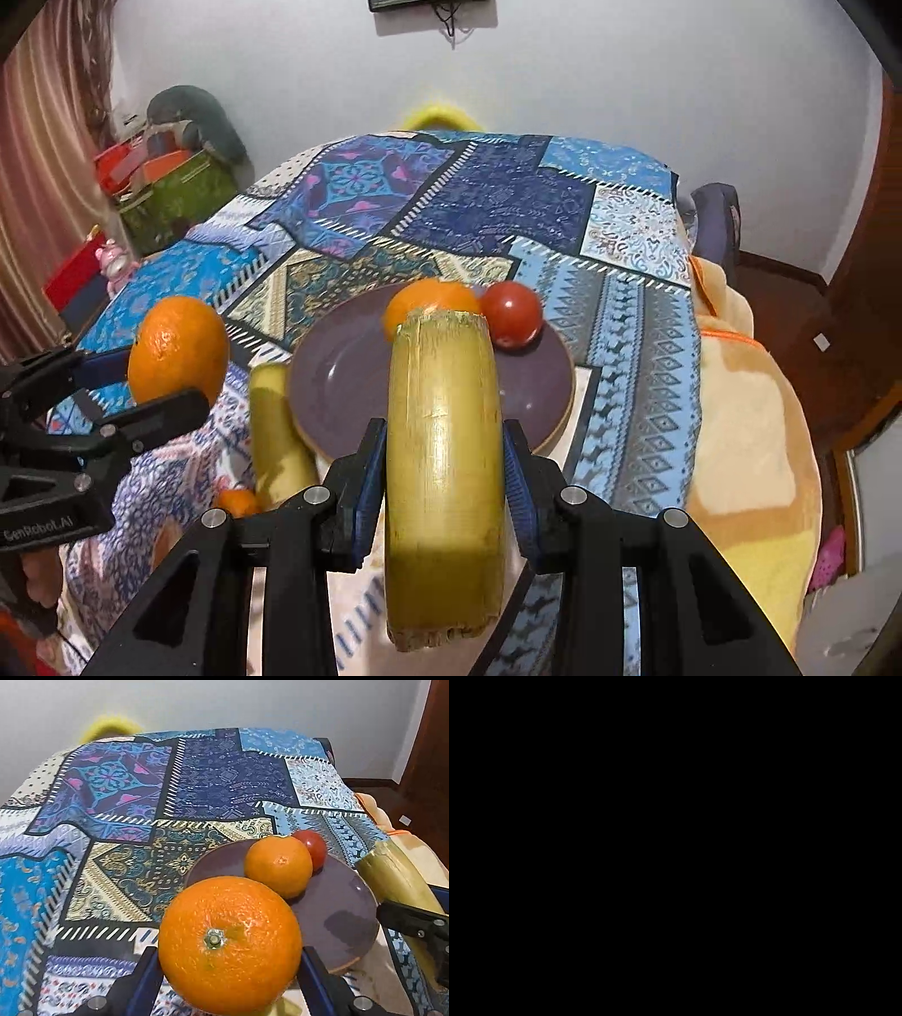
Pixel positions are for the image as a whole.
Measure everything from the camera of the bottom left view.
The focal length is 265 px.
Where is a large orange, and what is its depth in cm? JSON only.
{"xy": [229, 945], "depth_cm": 9.4}
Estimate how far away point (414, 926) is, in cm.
12.3
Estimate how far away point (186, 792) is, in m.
0.390
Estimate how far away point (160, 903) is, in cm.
24.7
